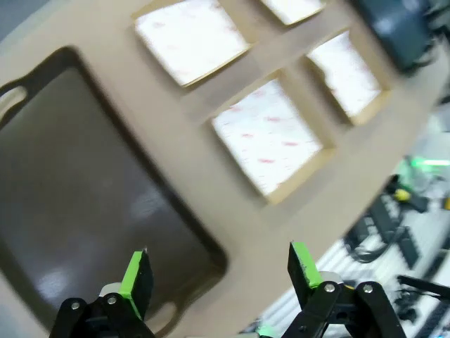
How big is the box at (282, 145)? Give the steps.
True size ≈ 15.7 cm
Opposite edges: (243, 89), (306, 179)
Size in the image = √((306 − 243)² + (179 − 89)²) = 110 px
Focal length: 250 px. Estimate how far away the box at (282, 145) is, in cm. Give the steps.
Distance from the camera = focal length × true size ÷ size in the image = 250 × 15.7 ÷ 110 = 35.7 cm
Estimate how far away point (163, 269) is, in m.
0.316
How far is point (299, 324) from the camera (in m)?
0.077
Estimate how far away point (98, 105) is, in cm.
30.9
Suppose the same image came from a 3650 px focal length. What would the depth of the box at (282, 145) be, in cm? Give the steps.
Distance from the camera = focal length × true size ÷ size in the image = 3650 × 15.7 ÷ 110 = 521.0 cm
